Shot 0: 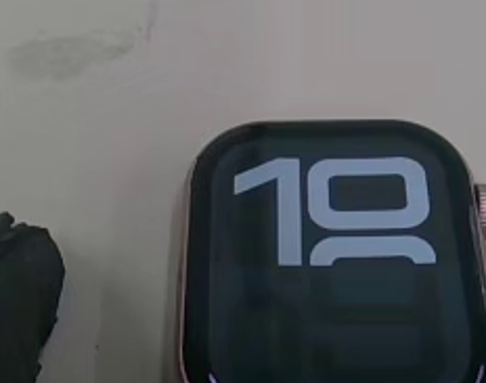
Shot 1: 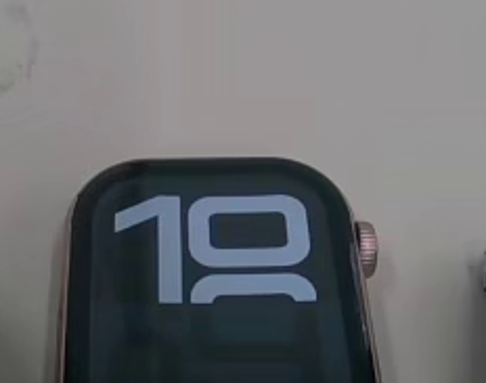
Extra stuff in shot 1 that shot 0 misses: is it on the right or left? right
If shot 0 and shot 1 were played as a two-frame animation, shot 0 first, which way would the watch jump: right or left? left
